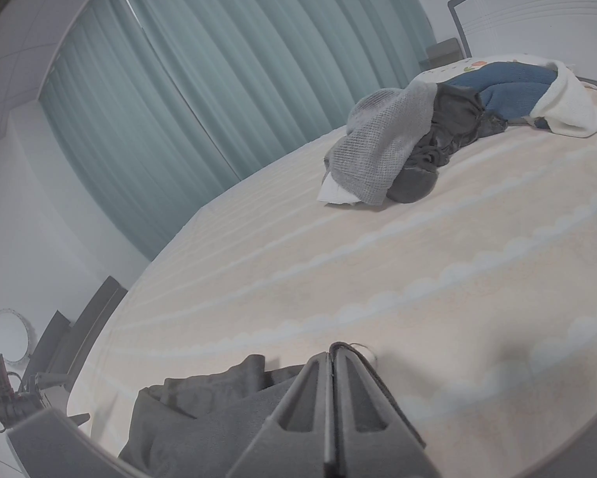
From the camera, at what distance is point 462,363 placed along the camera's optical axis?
77 mm

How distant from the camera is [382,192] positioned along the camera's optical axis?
0.21m

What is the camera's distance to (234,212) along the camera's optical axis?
0.64 meters

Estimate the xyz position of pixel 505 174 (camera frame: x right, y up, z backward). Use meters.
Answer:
(0.223, 0.076, -0.148)

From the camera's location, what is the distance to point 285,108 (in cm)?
121.7

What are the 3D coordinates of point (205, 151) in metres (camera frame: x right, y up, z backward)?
(-0.705, 0.650, -1.422)

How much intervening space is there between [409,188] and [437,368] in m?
0.18

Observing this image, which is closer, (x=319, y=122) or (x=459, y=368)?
(x=459, y=368)

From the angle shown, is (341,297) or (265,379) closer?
(265,379)

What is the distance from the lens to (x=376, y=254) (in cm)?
17.8

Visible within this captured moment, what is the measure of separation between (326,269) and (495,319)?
15.0 centimetres

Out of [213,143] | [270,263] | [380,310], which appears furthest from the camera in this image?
[213,143]

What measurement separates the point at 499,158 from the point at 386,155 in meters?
0.16

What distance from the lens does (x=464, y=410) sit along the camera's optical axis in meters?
0.06

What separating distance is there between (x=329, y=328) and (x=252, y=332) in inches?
3.37

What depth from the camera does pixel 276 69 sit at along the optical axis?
1074 millimetres

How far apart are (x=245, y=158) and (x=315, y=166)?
1070 millimetres

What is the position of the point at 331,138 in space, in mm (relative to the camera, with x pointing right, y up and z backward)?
(128, 418, -794)

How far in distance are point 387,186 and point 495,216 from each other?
112mm

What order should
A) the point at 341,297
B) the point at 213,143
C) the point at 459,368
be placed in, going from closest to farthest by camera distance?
the point at 459,368
the point at 341,297
the point at 213,143

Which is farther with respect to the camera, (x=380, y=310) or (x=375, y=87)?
(x=375, y=87)

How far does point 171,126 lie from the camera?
131.3 centimetres

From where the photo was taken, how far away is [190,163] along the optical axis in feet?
4.86
